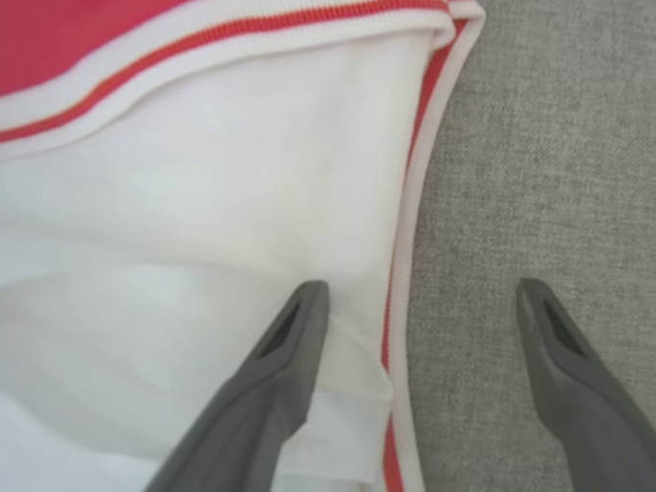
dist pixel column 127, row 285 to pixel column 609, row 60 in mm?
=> roughly 125 mm
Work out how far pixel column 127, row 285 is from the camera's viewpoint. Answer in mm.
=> It's 116 mm away.
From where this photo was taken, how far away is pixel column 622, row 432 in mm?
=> Roughly 61 mm from the viewpoint.
